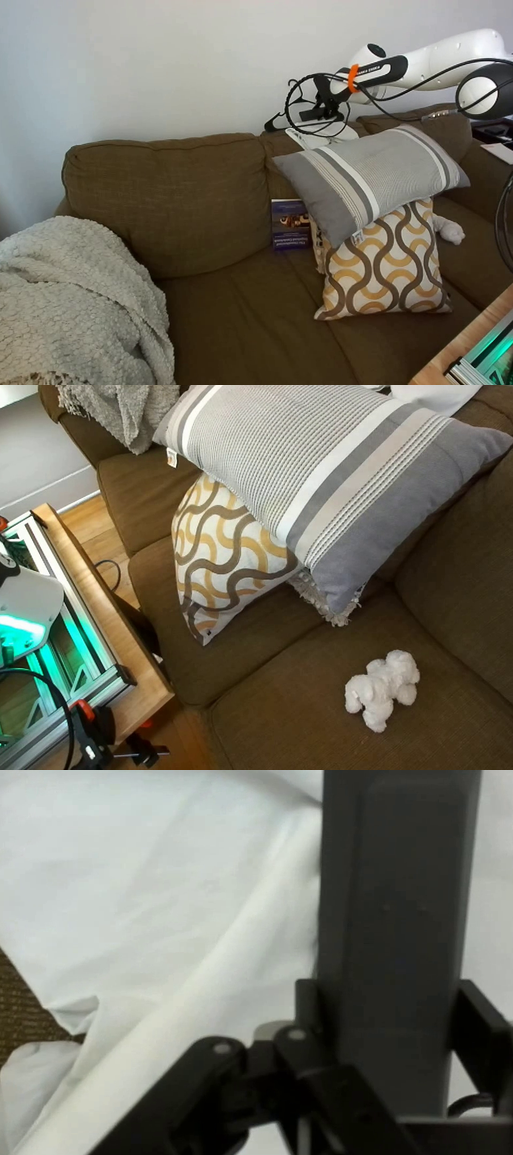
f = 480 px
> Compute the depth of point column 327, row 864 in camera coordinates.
around 5.7 inches
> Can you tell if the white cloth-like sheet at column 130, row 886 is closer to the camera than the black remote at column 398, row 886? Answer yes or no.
no
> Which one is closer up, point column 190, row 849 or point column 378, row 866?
point column 378, row 866
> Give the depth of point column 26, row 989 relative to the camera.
around 8.4 inches
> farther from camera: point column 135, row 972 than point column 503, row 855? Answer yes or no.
no
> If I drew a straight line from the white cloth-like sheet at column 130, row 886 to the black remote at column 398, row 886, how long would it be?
around 4.3 inches
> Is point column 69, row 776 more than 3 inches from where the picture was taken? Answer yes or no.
yes
